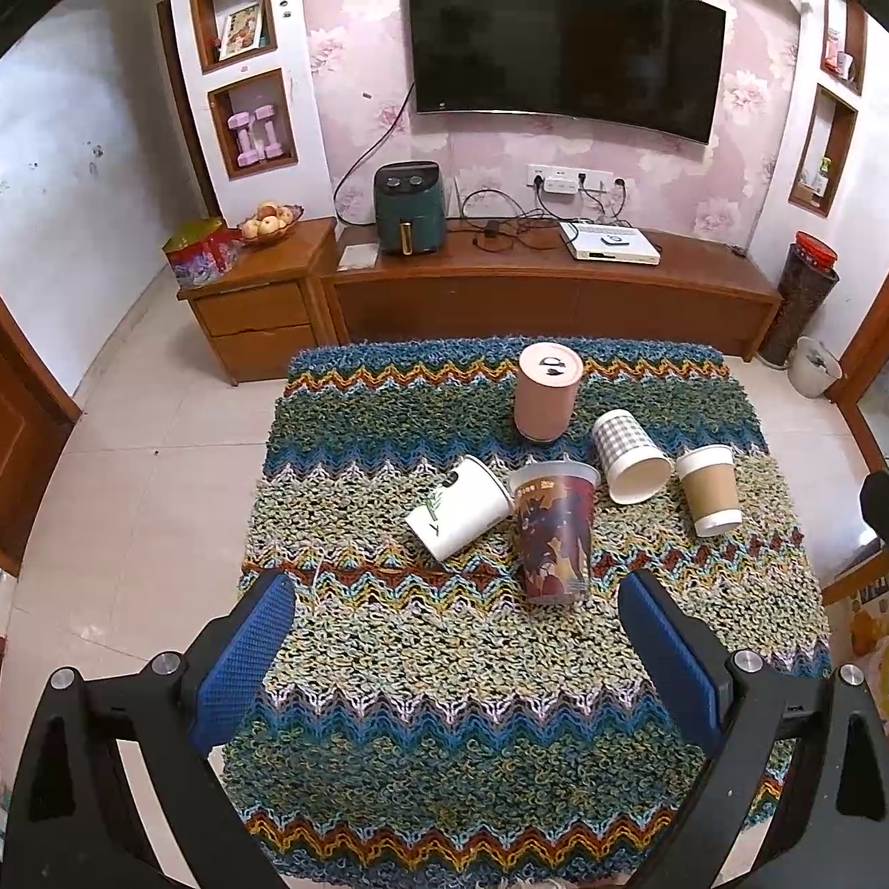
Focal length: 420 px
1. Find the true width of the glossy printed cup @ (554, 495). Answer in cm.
6.7 centimetres, roughly.
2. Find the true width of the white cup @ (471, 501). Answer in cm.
5.8 centimetres, roughly.
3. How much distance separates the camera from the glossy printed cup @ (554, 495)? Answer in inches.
13.8 inches from the camera.
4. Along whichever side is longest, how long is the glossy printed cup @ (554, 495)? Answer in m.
Best guess, 0.121 metres.
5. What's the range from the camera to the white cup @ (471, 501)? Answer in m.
Maybe 0.369 metres.
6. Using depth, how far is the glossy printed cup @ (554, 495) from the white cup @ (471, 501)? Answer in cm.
Estimated: 7.3 centimetres.
